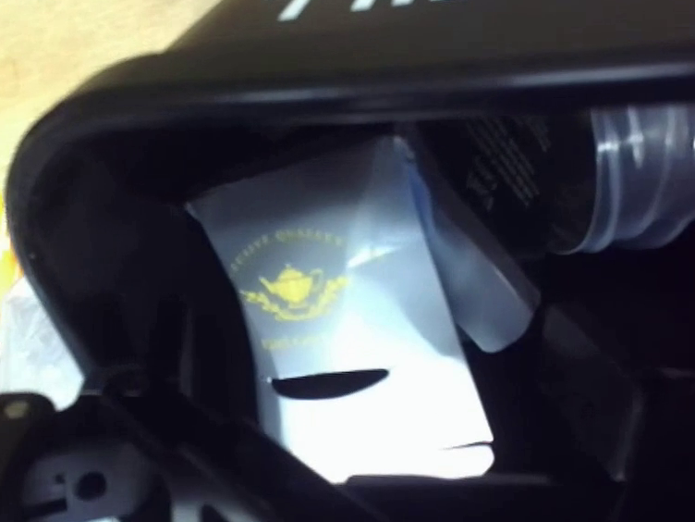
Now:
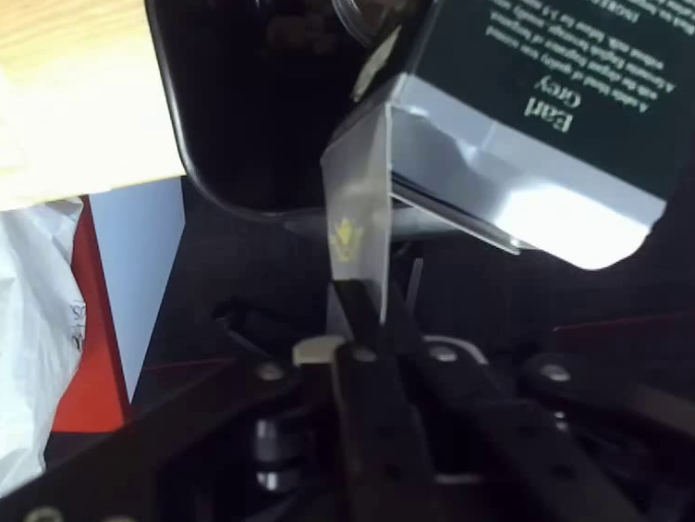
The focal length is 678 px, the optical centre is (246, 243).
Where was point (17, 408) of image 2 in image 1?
hidden
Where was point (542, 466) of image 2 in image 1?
on the gripper
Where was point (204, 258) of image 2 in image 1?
hidden
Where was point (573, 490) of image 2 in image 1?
on the gripper
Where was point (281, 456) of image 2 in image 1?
on the gripper
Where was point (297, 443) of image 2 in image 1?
on the gripper
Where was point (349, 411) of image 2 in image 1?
on the gripper
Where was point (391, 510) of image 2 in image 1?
on the gripper
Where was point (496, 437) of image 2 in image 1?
on the gripper
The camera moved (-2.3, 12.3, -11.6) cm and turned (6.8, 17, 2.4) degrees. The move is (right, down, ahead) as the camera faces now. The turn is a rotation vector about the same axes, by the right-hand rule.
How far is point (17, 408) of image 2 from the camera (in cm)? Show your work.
Same point in image 1: hidden, so can't triangulate
Estimated depth: about 55.0 cm
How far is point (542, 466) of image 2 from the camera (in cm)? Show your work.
Same point in image 1: it moves with the camera, so can't triangulate
Estimated depth: about 9.0 cm
